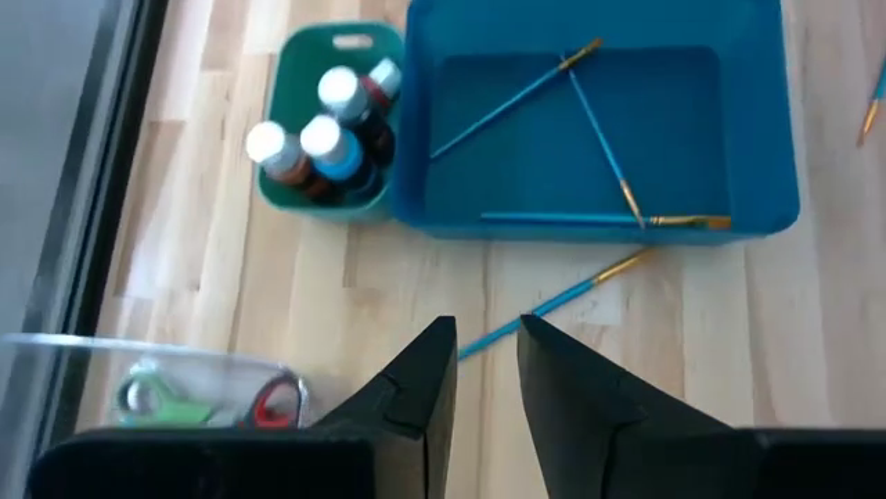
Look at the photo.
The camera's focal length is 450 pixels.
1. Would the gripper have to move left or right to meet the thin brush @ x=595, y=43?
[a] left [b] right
b
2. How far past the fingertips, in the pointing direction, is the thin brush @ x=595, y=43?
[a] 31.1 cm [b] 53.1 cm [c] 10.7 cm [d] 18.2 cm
a
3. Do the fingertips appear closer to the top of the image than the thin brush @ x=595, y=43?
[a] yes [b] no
b
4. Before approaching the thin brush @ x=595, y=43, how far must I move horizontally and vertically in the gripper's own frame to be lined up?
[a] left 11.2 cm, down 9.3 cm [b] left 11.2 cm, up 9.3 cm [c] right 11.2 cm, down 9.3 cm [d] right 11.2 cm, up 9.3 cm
d
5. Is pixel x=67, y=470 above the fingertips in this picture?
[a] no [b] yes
a
